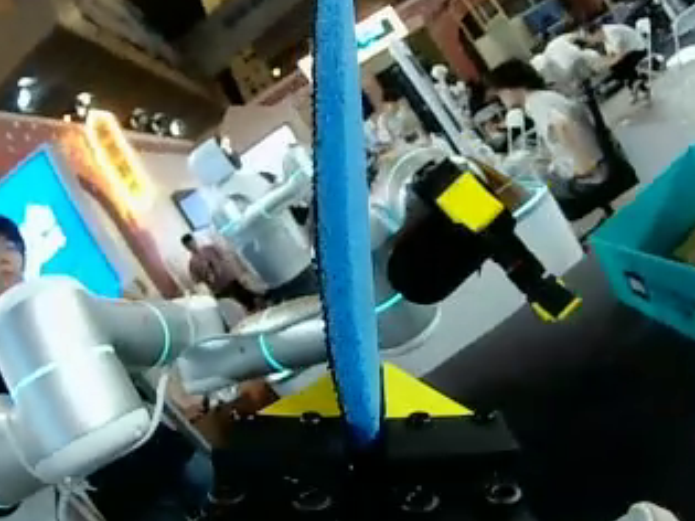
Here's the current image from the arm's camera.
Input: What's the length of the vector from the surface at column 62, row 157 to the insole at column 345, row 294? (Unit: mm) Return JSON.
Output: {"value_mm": 1624}
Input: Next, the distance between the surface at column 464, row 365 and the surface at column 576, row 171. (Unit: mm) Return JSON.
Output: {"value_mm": 1597}
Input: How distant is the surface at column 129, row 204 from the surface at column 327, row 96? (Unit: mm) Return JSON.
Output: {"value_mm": 5131}
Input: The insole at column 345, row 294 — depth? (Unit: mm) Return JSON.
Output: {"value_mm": 86}
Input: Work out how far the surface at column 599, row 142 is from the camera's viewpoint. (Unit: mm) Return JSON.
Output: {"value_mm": 1994}
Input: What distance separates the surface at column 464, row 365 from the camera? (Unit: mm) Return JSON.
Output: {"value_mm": 922}
